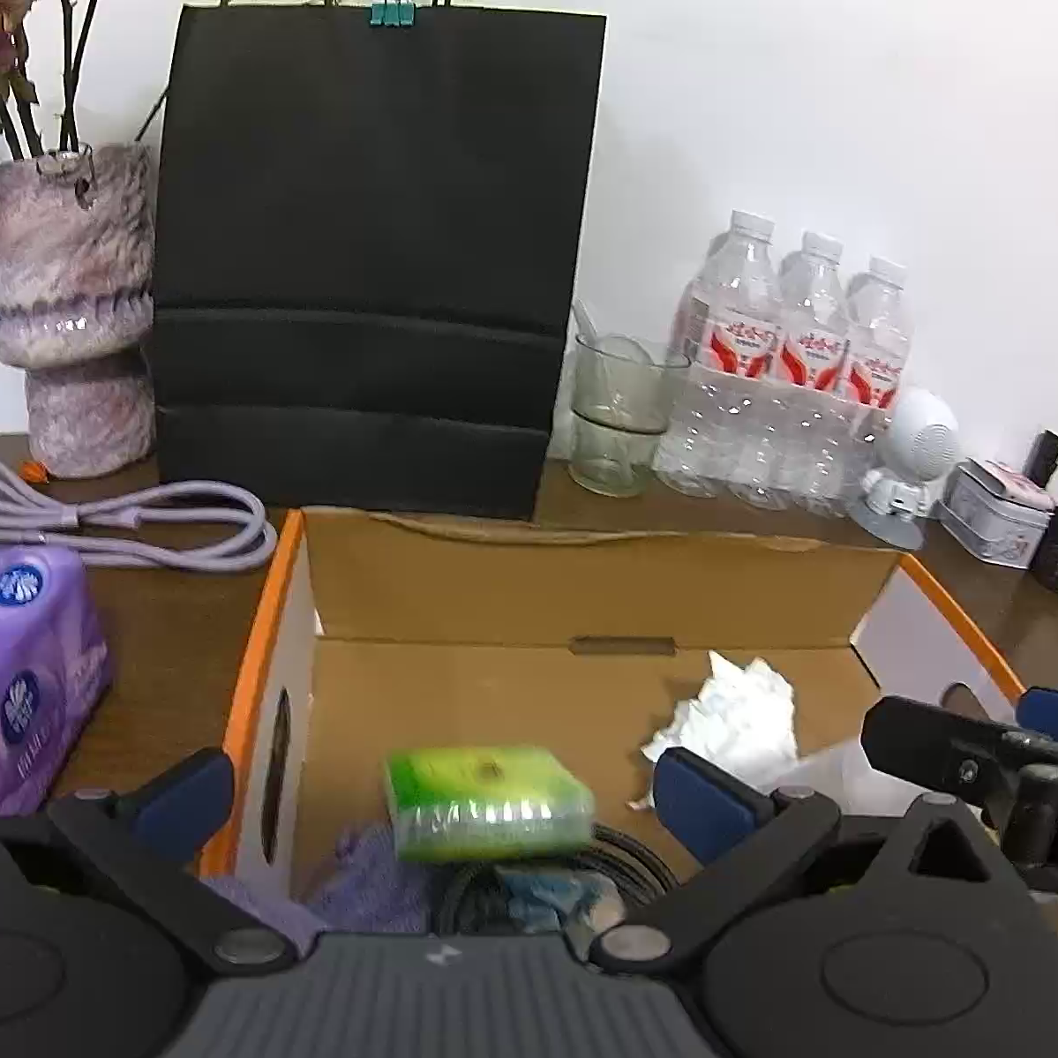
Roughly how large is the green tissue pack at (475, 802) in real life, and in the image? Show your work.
Real span ≈ 7.2 cm
Edge pixels: (388, 806), (593, 798)
Span in the image = √((593 - 388)² + (806 - 798)²) = 205 px
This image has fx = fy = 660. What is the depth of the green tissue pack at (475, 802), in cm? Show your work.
Distance from the camera = focal length × real span / span in the image = 660 × 7.2 / 205 = 23.2 cm
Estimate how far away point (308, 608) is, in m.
0.286
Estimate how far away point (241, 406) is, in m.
0.386
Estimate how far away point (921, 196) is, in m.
0.368
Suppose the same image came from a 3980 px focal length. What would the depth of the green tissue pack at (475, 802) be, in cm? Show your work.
Distance from the camera = focal length × real span / span in the image = 3980 × 7.2 / 205 = 139.8 cm
